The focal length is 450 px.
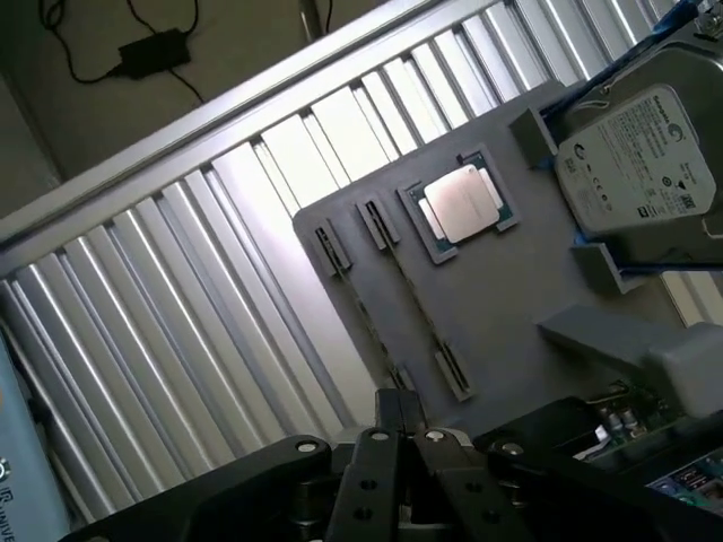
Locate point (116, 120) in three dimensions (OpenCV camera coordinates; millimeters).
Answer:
(-635, -407, 1148)

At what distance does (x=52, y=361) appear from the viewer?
31.6 centimetres

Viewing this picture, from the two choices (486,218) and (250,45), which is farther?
(250,45)

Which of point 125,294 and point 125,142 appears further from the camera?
point 125,142

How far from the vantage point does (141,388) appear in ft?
1.04

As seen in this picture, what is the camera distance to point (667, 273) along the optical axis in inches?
12.19

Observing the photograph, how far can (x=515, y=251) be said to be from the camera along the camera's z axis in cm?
30.2

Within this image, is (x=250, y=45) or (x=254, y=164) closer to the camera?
(x=254, y=164)

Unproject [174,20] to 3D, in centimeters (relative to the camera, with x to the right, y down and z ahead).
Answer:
(-48.1, -66.1, 113.8)

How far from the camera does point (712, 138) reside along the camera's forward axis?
173 mm

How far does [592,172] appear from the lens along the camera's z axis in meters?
0.25

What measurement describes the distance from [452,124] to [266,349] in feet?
0.67

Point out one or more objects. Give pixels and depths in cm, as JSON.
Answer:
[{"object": "ram", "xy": [417, 297], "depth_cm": 30.2}, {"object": "square silver processor", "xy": [461, 208], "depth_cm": 28.8}, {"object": "floor", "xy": [90, 123], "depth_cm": 115.0}, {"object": "hard drive", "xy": [633, 169], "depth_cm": 22.1}, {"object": "slatted metal table", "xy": [170, 316], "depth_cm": 31.6}, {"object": "grey tray", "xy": [531, 295], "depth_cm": 30.3}]

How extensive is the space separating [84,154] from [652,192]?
1.30 m

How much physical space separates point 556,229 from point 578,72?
4.37 inches

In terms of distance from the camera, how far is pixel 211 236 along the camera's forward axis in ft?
1.03

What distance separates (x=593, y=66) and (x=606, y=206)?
0.12 metres

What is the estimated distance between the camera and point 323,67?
1.024ft
